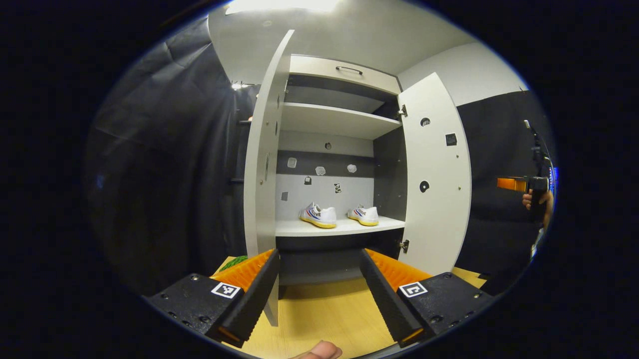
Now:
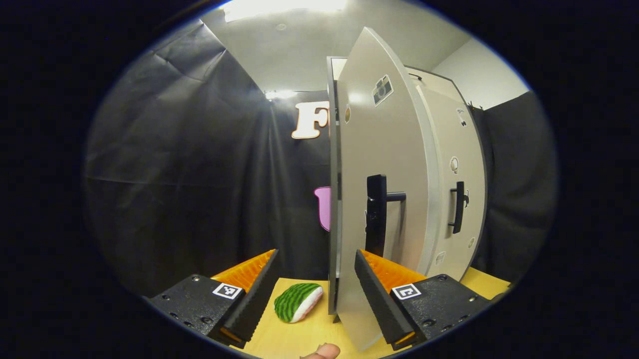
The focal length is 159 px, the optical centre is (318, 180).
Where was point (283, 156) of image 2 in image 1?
[237, 140]
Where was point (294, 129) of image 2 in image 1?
[250, 116]
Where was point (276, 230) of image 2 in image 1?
[225, 207]
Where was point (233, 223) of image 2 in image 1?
[186, 192]
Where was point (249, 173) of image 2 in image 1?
[205, 150]
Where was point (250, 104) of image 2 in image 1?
[217, 90]
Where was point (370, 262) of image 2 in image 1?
on the gripper
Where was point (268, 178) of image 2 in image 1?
[221, 157]
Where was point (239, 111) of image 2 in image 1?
[206, 95]
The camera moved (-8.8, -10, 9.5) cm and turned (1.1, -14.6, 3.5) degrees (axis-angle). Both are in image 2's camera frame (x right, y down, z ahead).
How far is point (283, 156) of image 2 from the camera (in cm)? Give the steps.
Match in image 1: (237, 140)
Lens distortion: too large to triangulate
Depth by eye ≈ 91.5 cm
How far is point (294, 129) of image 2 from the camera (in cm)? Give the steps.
Match in image 1: (250, 116)
Lens distortion: too large to triangulate
Depth by eye ≈ 91.9 cm
